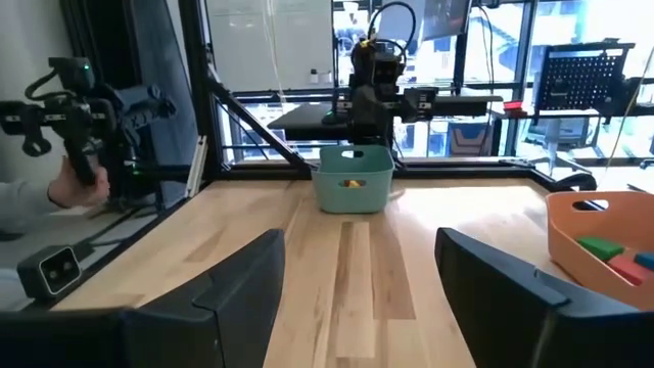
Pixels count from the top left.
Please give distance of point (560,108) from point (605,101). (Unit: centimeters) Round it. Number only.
27

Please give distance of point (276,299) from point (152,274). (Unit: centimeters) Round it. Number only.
41

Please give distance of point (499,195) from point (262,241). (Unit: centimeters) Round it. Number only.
66

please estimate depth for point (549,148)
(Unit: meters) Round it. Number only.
3.24

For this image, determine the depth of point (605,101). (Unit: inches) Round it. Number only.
81

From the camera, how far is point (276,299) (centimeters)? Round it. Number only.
9

